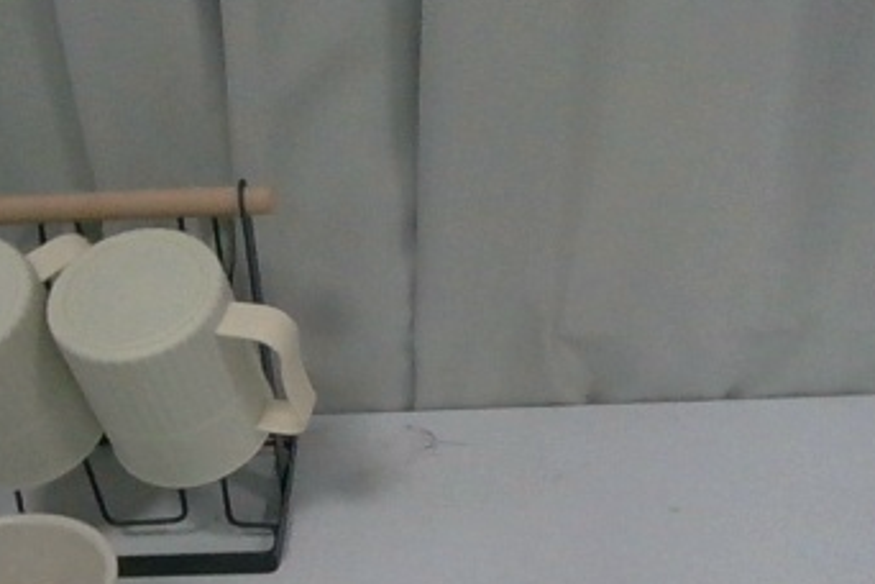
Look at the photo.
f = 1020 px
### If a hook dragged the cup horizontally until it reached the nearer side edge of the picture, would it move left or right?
Left

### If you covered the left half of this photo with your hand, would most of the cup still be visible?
No

